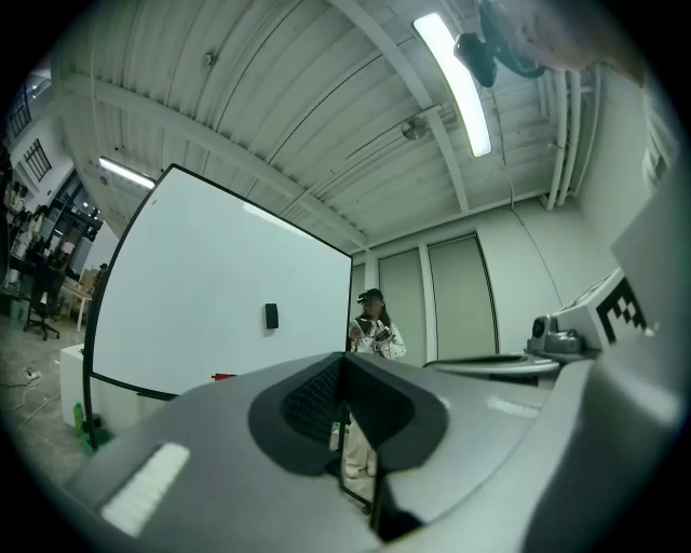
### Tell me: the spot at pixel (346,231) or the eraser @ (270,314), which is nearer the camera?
eraser @ (270,314)

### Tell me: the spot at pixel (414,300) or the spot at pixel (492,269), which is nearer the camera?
spot at pixel (492,269)

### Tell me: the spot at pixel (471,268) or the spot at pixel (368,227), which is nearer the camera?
spot at pixel (471,268)

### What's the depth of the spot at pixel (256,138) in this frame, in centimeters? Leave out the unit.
120

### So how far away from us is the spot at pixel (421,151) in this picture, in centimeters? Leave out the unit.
125

